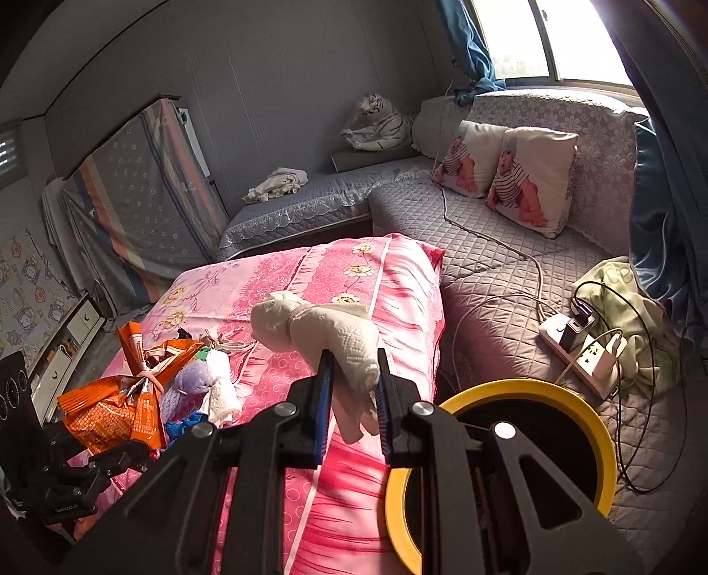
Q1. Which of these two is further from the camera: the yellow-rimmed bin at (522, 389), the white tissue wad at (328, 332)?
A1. yellow-rimmed bin

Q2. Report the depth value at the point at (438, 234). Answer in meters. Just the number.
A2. 0.84

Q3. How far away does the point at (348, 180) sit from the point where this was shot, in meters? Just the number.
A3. 1.76

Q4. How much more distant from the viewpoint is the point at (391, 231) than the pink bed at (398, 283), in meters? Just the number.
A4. 0.55

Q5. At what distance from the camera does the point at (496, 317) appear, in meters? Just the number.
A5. 0.51

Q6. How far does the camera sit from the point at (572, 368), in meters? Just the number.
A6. 0.35

